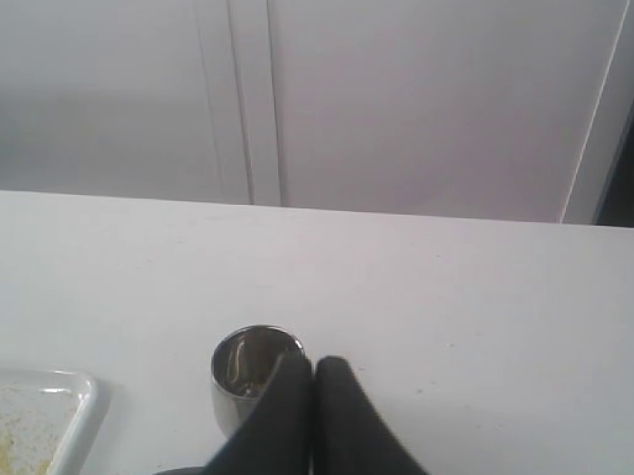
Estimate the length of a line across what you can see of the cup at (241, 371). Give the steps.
True size ~ 7.3 cm
Opposite edges: (214, 402), (280, 329)
Size in pixels = sqrt((280 - 214)**2 + (402 - 329)**2) = 98 px
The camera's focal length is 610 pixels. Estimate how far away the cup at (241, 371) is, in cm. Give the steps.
Distance from the camera = focal length * true size / size in pixels = 610 * 7.3 / 98 = 45.4 cm
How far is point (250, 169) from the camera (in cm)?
123.9
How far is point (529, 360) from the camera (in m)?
0.538
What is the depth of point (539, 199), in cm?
116.4
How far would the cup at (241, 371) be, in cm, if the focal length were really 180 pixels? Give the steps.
Distance from the camera = focal length * true size / size in pixels = 180 * 7.3 / 98 = 13.4 cm
